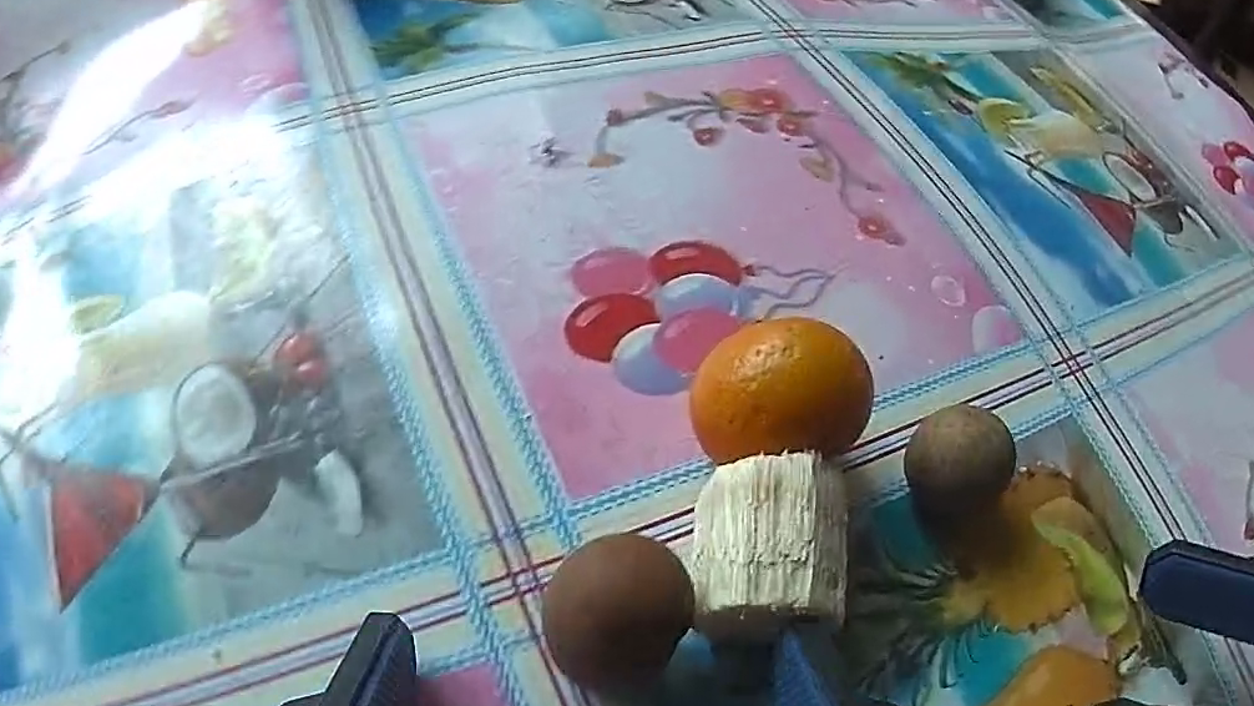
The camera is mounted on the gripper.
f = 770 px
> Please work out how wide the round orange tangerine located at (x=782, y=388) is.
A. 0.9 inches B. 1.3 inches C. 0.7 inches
B
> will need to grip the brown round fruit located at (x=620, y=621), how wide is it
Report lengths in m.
0.023 meters
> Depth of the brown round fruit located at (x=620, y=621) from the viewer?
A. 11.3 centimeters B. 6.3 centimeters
A
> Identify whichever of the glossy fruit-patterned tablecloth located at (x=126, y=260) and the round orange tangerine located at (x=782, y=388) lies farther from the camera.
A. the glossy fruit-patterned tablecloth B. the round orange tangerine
A
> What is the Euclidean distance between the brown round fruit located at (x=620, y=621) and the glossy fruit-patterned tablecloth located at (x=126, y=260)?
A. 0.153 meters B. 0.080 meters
A
